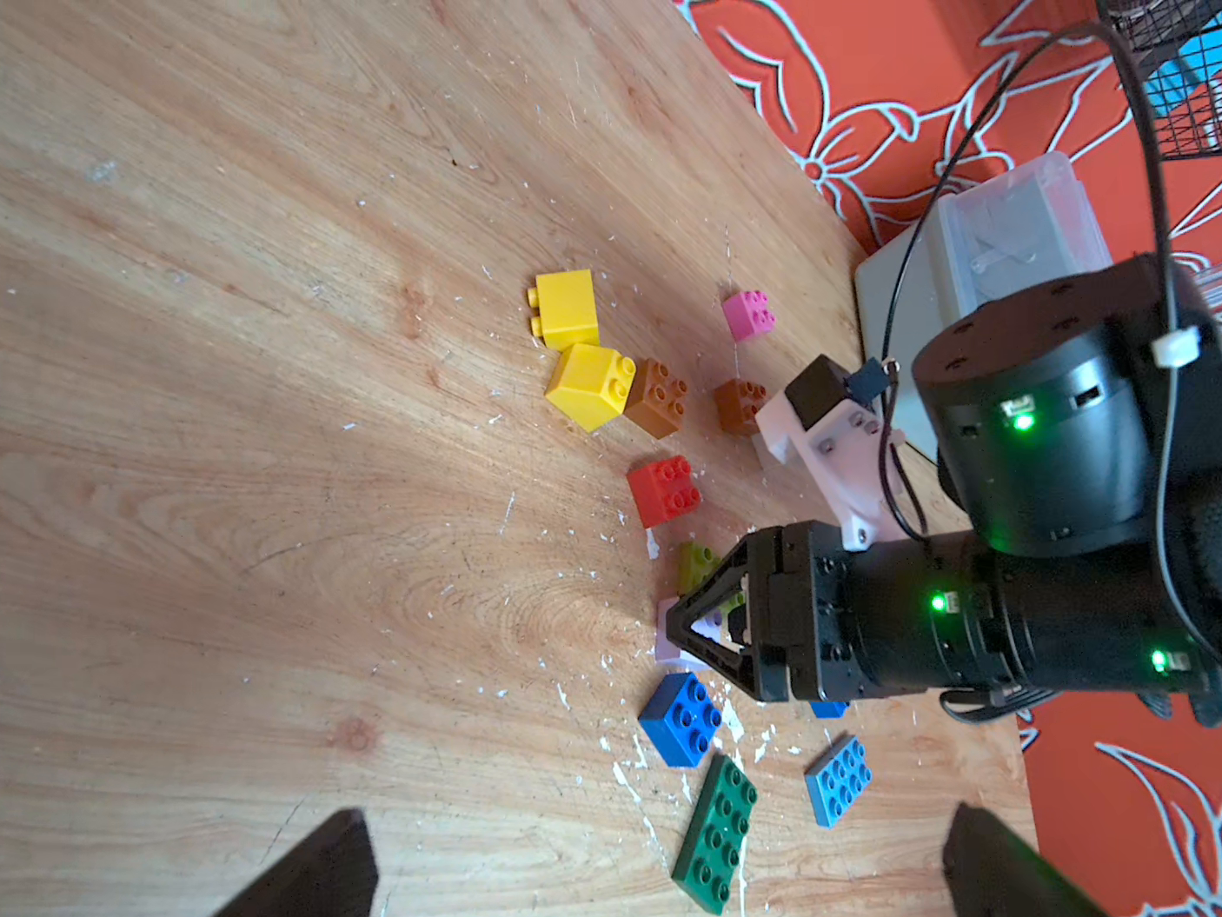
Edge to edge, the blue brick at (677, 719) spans four centimetres.
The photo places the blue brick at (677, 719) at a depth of twenty-nine centimetres.
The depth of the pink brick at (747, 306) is forty-four centimetres.
